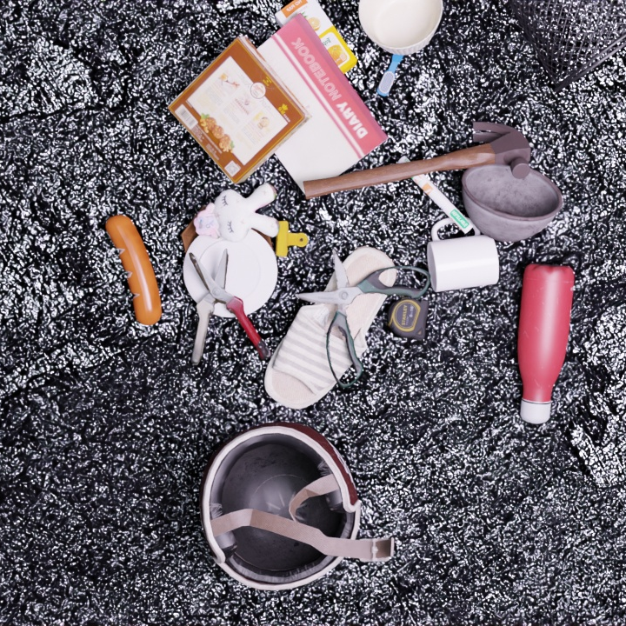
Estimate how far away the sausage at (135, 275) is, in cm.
115.4
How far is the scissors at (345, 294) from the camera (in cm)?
115.8
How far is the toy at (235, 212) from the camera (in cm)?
112.8
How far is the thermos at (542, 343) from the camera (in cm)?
119.4
